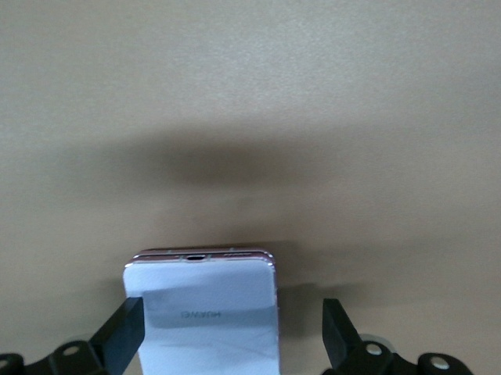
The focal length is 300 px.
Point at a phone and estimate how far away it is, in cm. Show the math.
Pixel: (211, 310)
Edges: (145, 312), (277, 311)
Span in pixels = sqrt((277 - 145)**2 + (312 - 311)**2) = 132 px
True span ~ 6.3 cm
Depth = focal length * true span / span in pixels = 300 * 6.3 / 132 = 14.3 cm
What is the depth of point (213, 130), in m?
0.138
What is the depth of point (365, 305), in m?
0.163
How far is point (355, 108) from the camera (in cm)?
13.5
